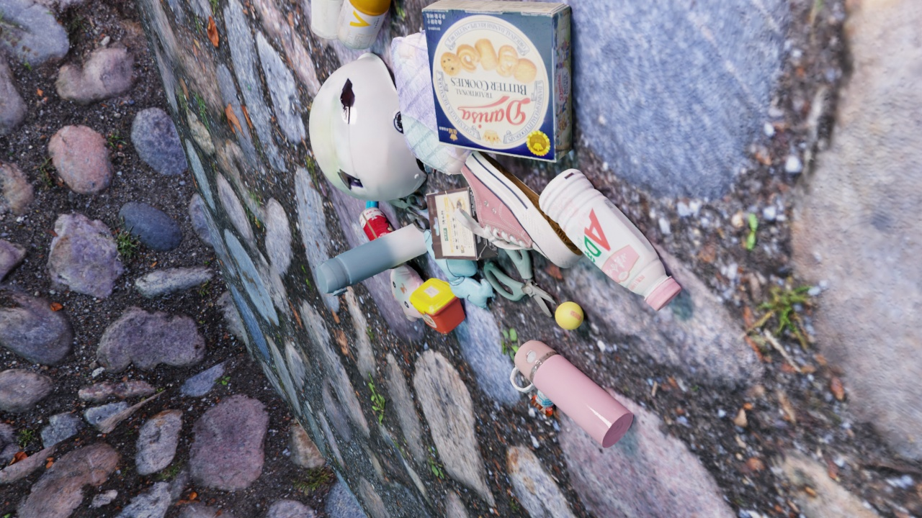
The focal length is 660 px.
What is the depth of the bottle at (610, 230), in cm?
79.4
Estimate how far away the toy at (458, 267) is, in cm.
115.5
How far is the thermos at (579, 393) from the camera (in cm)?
100.7
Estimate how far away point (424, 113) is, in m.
0.928
